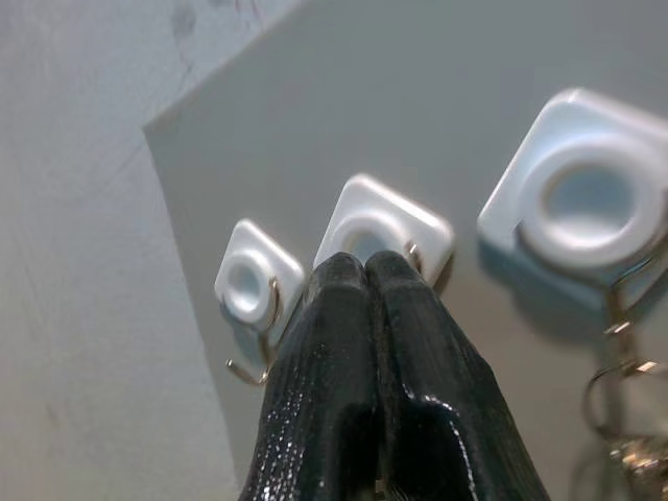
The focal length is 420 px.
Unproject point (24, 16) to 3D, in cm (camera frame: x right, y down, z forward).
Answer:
(-21.6, -16.1, 29.4)

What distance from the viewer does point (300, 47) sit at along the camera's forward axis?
159mm

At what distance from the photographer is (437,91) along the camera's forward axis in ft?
0.419

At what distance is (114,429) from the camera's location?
317mm

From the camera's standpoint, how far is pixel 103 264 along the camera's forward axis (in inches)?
11.57

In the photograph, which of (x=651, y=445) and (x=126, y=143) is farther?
(x=126, y=143)

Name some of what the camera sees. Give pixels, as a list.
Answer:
- key ring (612, 386)

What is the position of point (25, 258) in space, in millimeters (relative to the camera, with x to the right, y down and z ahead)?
(-284, 11, 387)

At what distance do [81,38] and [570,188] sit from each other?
0.283 m

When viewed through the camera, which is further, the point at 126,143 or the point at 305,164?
the point at 126,143

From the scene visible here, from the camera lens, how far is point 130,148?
0.243m

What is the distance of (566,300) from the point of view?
11.0cm

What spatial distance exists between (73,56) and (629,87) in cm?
29.7

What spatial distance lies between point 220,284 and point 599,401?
0.494 ft

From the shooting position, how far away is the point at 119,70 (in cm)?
23.6

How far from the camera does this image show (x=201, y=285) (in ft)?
0.720

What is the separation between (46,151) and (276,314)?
24.7 centimetres

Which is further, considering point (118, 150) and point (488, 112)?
point (118, 150)
